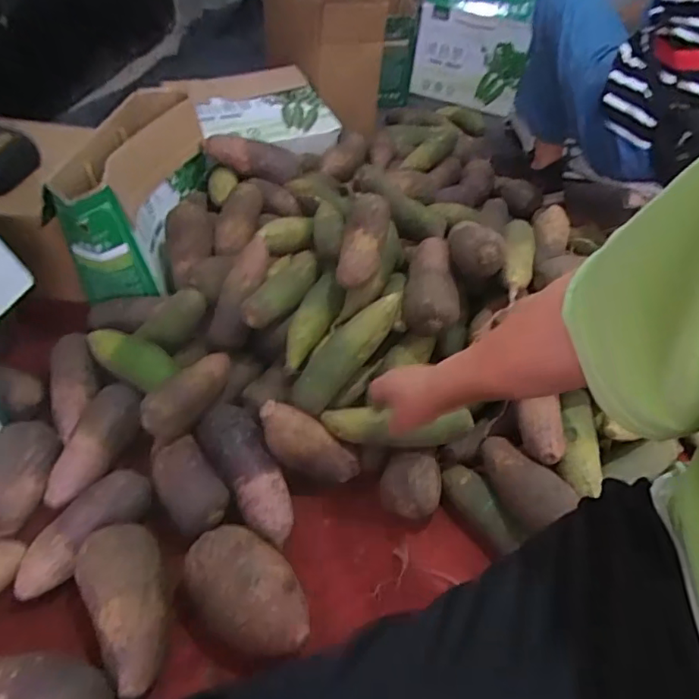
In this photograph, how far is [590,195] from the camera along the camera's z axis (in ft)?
4.814

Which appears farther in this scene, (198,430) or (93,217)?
(93,217)

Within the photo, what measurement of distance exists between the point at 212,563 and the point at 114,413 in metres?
0.277

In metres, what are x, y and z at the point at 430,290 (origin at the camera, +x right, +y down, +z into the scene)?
(0.110, -0.080, 0.742)

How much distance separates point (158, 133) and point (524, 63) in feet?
4.093

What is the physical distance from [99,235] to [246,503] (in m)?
0.467

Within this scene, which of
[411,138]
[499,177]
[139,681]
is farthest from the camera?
[411,138]

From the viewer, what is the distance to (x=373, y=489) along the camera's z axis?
0.739 m

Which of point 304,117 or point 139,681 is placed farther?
point 304,117

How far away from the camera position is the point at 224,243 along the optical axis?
941 millimetres

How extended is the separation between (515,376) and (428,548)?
1.088 feet

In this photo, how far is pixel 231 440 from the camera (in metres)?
0.701

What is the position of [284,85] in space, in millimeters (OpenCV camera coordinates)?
(-166, -676, 1399)

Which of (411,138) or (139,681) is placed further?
(411,138)

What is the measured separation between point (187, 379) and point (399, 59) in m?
1.413

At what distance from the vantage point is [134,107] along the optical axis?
999 mm

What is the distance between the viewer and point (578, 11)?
3.725 feet

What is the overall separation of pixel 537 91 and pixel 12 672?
1.450m

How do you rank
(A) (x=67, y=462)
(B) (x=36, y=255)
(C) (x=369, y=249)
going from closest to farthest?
(A) (x=67, y=462)
(C) (x=369, y=249)
(B) (x=36, y=255)

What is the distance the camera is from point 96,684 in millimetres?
511

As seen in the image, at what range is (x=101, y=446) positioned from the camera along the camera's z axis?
71.3 cm

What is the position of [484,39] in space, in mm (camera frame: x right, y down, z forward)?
(417, -957, 1686)

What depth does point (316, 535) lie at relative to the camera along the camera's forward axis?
701 mm
